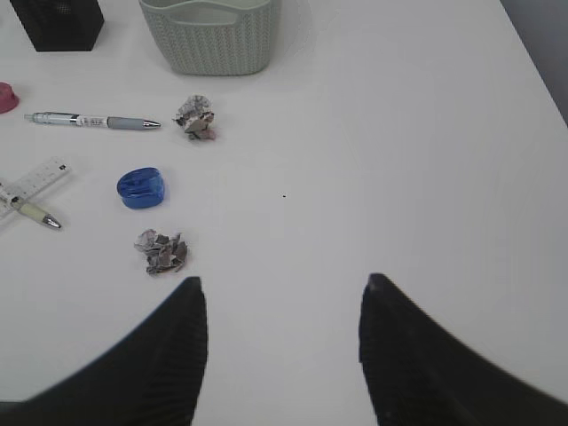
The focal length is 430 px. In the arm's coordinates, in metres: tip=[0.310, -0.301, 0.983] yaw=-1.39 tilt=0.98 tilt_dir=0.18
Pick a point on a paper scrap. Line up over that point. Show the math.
Paper scrap: at (166, 253)
Spot straight below the gripper: (276, 399)
Gap right in the picture ≈ -0.091 m
Gap up in the picture ≈ 0.111 m
Picture right, in the arm's axes = (cos(yaw), sin(yaw)) = (cos(-1.39), sin(-1.39)) = (0.180, -0.984)
Picture up, in the arm's axes = (-sin(yaw), cos(yaw)) = (0.984, 0.180)
Move = gap right · picture right + gap up · picture up = -0.091 · (0.180, -0.984) + 0.111 · (0.984, 0.180) = (0.093, 0.110) m
Goal = tip + move = (0.310, -0.301) + (0.093, 0.110) = (0.403, -0.191) m
Length of the move = √(0.093² + 0.110²) = 0.144 m
Lined up before moving (within 0.02 m)? 0.144 ≥ 0.02, so no
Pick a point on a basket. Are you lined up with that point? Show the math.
Basket: at (206, 37)
Spot straight below the gripper: (276, 399)
Gap right in the picture ≈ -0.074 m
Gap up in the picture ≈ 0.353 m
Picture right, in the arm's axes = (cos(yaw), sin(yaw)) = (cos(-1.39), sin(-1.39)) = (0.180, -0.984)
Picture up, in the arm's axes = (-sin(yaw), cos(yaw)) = (0.984, 0.180)
Move = gap right · picture right + gap up · picture up = -0.074 · (0.180, -0.984) + 0.353 · (0.984, 0.180) = (0.334, 0.136) m
Goal = tip + move = (0.310, -0.301) + (0.334, 0.136) = (0.644, -0.165) m
Length of the move = √(0.334² + 0.136²) = 0.361 m
Lined up (within 0.02 m)? 0.361 ≥ 0.02, so no
